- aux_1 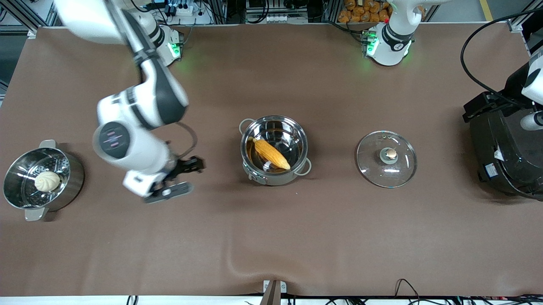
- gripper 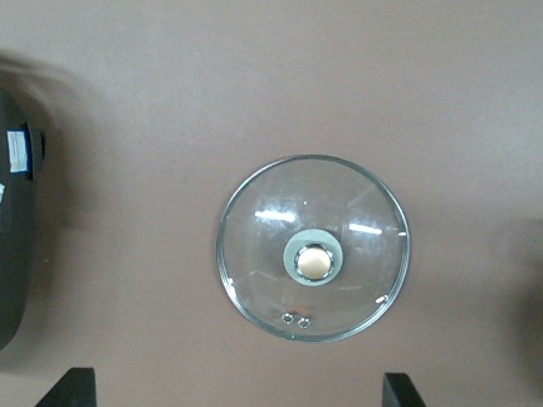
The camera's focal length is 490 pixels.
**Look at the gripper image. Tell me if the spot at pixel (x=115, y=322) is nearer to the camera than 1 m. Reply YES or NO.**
YES

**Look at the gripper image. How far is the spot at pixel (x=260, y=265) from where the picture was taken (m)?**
0.619

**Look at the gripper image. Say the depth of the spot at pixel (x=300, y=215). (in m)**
0.610

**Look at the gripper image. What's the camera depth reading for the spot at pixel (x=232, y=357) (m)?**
0.635

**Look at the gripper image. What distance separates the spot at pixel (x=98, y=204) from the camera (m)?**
0.618

